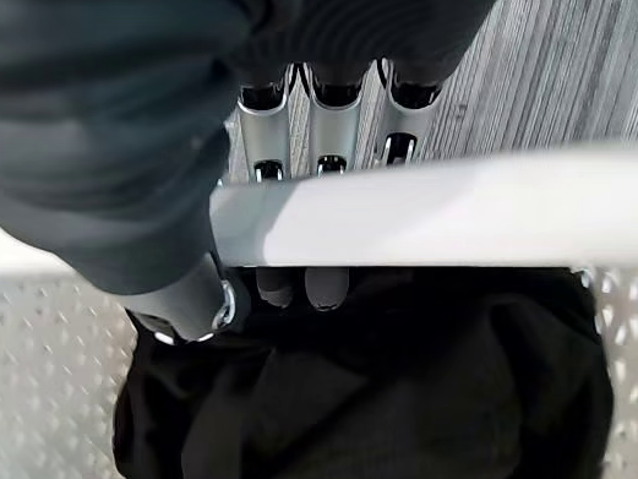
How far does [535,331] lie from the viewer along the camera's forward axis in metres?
0.14

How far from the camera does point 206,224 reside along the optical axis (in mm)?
67

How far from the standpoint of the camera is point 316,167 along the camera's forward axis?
149 mm

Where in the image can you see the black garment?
[415, 418]

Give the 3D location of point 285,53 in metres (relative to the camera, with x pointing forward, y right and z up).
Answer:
(0.069, -0.006, 0.032)

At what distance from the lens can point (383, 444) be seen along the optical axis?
127 millimetres

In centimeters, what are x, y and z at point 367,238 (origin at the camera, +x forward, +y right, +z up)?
(8.0, 1.0, 0.0)

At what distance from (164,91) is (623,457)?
0.17m

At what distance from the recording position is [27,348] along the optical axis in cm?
15.6

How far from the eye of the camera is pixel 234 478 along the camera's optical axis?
0.458ft

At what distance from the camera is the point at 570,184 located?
0.07 meters

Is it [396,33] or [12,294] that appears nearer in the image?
[396,33]

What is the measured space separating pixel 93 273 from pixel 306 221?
42mm

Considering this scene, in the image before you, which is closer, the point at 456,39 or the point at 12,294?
the point at 456,39

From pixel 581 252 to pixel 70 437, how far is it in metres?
0.21

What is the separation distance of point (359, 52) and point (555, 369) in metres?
0.13

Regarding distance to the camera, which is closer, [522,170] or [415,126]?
[522,170]

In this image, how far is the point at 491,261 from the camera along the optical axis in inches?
3.11
